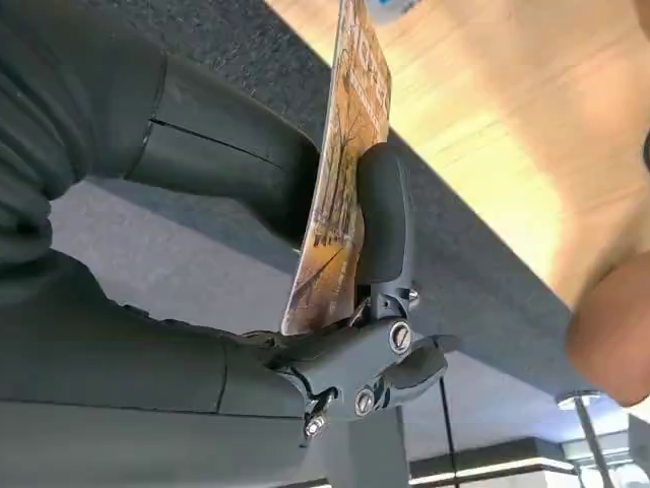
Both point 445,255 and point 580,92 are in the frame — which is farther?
point 445,255

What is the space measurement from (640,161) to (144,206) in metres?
1.350

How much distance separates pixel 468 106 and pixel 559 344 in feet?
8.564

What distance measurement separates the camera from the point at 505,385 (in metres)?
3.030

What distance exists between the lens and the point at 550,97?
0.247 metres

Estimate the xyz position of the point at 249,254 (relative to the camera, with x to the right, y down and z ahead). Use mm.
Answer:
(-271, 39, 1617)

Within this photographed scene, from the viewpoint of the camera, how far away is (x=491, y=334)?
2303mm

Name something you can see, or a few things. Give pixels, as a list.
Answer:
- card [342,173]

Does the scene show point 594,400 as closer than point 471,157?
No

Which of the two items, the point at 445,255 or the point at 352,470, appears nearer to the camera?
the point at 352,470

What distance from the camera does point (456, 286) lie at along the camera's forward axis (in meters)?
1.873

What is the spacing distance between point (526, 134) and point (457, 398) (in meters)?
3.292

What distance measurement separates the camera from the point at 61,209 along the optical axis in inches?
54.08

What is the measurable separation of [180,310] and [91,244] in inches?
20.23

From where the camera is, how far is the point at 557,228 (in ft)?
1.133

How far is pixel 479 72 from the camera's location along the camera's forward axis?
23.4 centimetres

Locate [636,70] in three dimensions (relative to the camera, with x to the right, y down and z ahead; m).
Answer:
(0.175, -0.098, 0.234)

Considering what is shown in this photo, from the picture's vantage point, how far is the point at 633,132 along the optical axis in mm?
269
